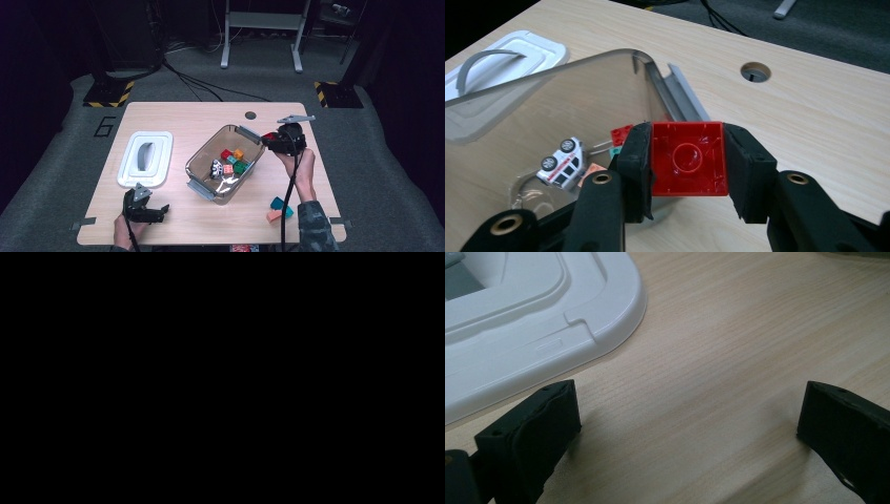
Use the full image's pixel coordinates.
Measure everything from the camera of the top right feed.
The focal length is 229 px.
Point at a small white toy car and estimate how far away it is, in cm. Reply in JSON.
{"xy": [561, 162], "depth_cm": 26.2}
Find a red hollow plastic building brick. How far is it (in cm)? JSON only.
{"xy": [686, 158], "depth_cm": 10.0}
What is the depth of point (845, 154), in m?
0.29
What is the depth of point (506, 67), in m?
0.42
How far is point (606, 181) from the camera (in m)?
0.07
